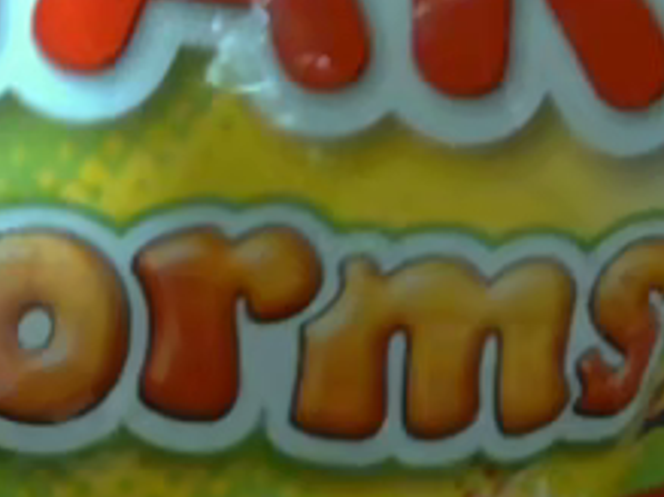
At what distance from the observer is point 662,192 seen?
0.203ft

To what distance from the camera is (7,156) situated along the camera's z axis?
54 millimetres

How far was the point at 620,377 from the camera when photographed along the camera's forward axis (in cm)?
6.5

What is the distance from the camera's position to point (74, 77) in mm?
53

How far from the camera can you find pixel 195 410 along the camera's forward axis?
5.7 centimetres

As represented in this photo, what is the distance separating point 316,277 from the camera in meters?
0.06

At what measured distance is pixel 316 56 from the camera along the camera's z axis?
0.06 metres

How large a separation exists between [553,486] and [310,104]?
1.20 inches

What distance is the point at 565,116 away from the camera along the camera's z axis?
2.29 inches

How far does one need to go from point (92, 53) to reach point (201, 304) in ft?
0.05

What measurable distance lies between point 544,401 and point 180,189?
0.087 feet

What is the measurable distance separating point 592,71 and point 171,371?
3.0cm

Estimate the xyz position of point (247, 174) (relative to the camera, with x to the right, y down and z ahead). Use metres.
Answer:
(-0.005, -0.004, 0.055)

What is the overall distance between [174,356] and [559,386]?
0.02m

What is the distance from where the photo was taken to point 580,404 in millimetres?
64

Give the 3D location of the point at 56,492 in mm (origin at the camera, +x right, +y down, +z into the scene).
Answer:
(-17, 15, 58)

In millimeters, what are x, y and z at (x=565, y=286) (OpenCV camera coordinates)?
(14, 2, 61)
